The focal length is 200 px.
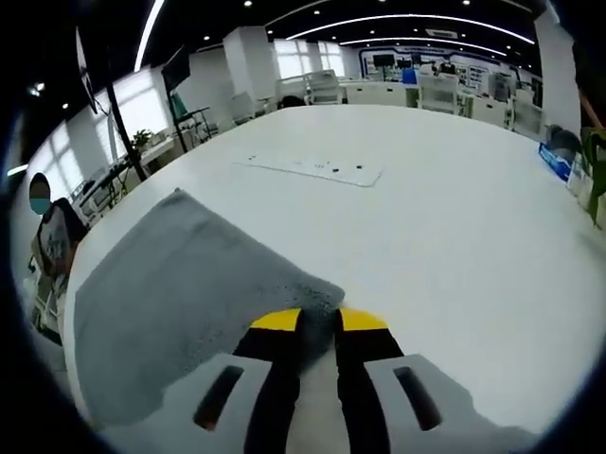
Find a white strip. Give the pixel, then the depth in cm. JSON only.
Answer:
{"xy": [312, 170], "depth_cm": 30.4}

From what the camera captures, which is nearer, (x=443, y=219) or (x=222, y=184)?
(x=443, y=219)

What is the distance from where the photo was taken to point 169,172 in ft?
1.692

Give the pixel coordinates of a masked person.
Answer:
[52, 227]

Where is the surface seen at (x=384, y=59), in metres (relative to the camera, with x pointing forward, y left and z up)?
(3.648, -1.884, 4.248)

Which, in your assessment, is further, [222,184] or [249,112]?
[249,112]

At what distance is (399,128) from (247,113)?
3.273 metres

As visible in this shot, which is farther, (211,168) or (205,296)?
(211,168)

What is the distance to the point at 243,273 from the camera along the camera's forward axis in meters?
0.162

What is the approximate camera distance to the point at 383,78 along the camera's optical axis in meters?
4.100

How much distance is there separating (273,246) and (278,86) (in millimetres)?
3024

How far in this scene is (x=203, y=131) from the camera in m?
2.051

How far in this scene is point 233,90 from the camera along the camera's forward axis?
377.6 cm

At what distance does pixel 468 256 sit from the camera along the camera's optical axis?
139 millimetres

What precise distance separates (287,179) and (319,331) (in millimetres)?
232

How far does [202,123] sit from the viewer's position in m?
1.956

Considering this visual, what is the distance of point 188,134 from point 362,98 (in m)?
2.098

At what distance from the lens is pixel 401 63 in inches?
146.78

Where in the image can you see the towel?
(170, 284)

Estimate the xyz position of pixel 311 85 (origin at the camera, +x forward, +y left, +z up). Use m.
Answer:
(2.350, 0.023, 1.928)
